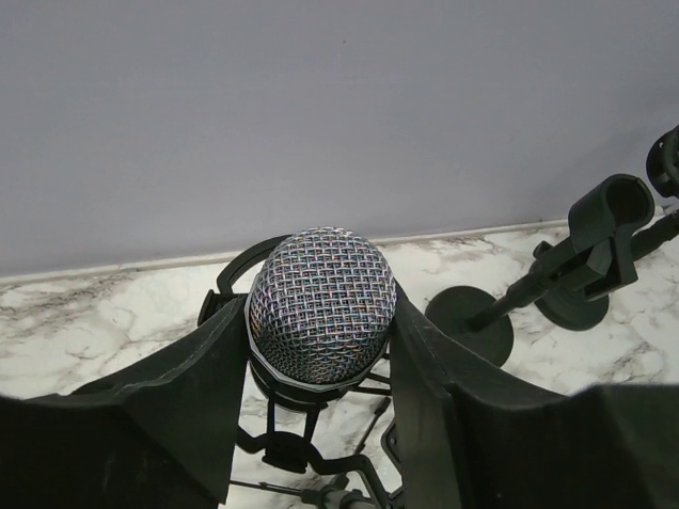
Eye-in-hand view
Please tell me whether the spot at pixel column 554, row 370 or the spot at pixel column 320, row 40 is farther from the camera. The spot at pixel column 554, row 370
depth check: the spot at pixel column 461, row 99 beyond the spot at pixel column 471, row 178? Nope
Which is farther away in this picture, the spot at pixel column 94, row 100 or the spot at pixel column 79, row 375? The spot at pixel column 79, row 375
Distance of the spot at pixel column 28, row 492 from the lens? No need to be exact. ~3 cm
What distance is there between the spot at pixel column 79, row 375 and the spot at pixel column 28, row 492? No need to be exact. ~45 cm
